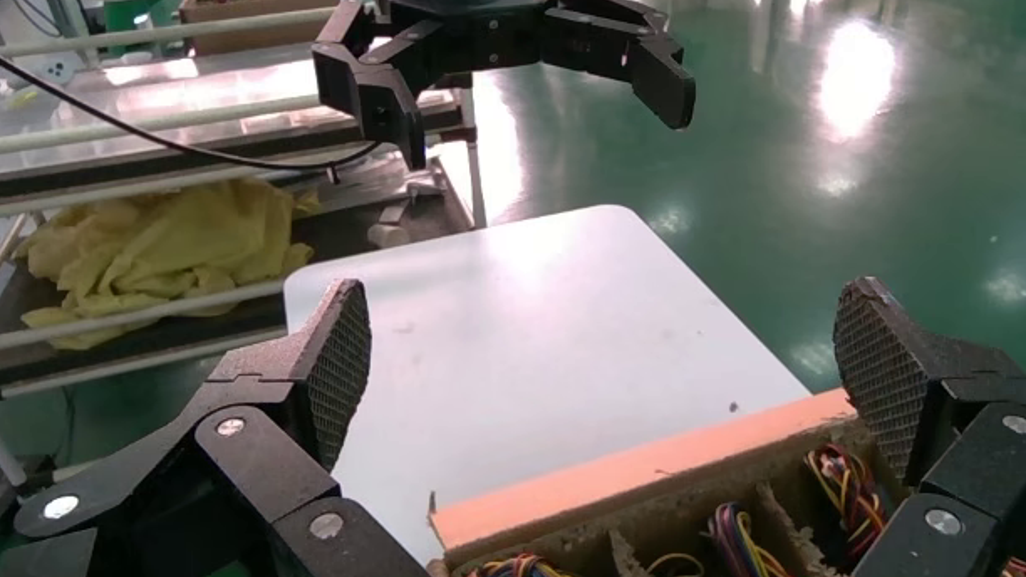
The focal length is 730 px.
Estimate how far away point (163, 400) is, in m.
1.981
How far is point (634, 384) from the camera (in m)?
0.904
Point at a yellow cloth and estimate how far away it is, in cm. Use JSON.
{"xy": [145, 252], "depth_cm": 145.7}
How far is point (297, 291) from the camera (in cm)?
110.2
